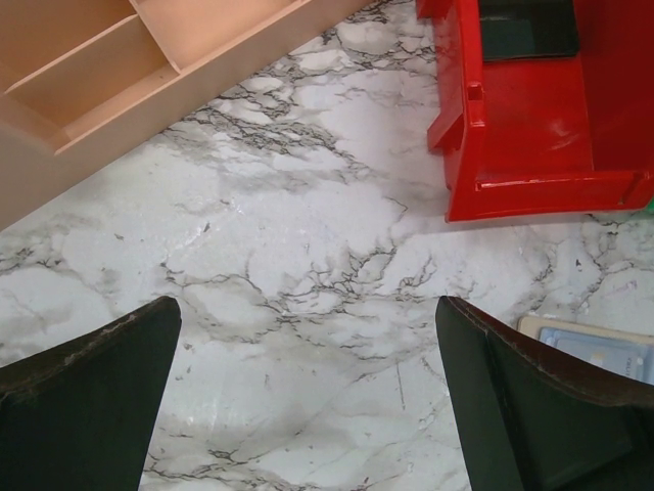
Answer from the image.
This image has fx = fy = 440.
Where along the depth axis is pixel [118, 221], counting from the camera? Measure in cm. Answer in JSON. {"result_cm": 28.1}
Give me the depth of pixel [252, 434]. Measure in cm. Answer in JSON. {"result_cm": 27.2}
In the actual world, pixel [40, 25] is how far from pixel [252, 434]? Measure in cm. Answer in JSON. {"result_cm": 25.9}
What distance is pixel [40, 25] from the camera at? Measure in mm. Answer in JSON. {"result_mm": 235}
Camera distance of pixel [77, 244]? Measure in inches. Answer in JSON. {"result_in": 11.0}
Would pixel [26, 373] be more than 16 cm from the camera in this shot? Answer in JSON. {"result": false}
